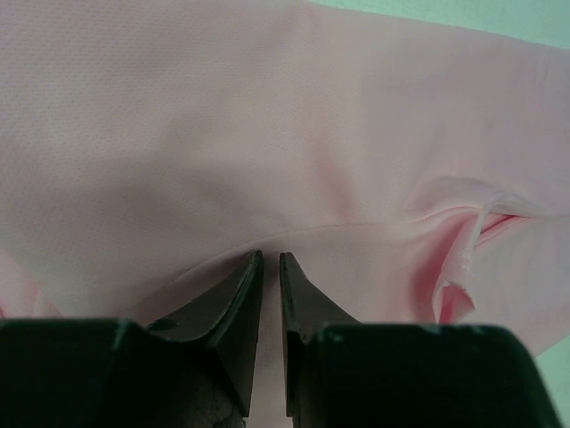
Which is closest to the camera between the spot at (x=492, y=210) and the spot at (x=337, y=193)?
the spot at (x=337, y=193)
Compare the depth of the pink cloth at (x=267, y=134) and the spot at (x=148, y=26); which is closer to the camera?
The spot at (x=148, y=26), I think.
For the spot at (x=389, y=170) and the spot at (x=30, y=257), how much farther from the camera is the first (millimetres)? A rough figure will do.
The spot at (x=389, y=170) is 63 millimeters farther back.
